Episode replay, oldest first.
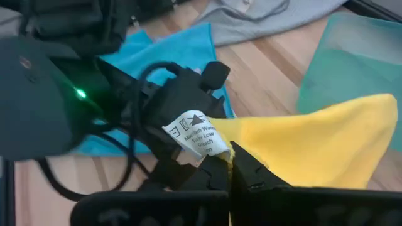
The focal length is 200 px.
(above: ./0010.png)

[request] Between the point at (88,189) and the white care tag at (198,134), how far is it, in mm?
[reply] 303 millimetres
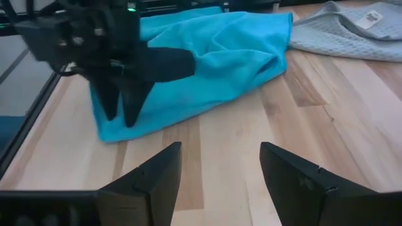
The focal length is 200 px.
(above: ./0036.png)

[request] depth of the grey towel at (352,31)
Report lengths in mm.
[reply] 354 millimetres
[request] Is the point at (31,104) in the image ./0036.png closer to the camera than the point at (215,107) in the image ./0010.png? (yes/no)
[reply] no
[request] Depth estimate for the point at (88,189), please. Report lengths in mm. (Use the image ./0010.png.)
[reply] 315 millimetres
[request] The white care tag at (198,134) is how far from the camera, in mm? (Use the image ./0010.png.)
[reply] 92 millimetres
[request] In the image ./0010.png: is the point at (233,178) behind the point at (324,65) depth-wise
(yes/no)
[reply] no
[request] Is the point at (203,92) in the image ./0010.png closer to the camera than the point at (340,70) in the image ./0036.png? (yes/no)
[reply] yes
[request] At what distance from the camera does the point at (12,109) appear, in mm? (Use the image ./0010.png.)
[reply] 126 millimetres
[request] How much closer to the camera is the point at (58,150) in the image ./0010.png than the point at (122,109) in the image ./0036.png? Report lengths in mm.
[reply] 129 millimetres
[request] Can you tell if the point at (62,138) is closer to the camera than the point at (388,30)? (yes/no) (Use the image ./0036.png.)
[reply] yes
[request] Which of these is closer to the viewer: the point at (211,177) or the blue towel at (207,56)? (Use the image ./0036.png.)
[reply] the point at (211,177)
